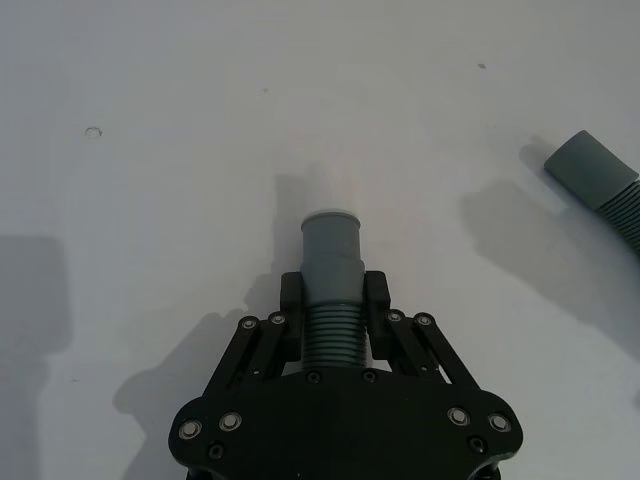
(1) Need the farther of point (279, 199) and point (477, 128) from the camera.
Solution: Probably point (477, 128).
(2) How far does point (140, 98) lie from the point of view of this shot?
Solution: I'd say 17.6cm.
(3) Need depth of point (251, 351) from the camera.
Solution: Looks like 13.8cm.
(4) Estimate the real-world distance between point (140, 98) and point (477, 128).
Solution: ~18.4cm
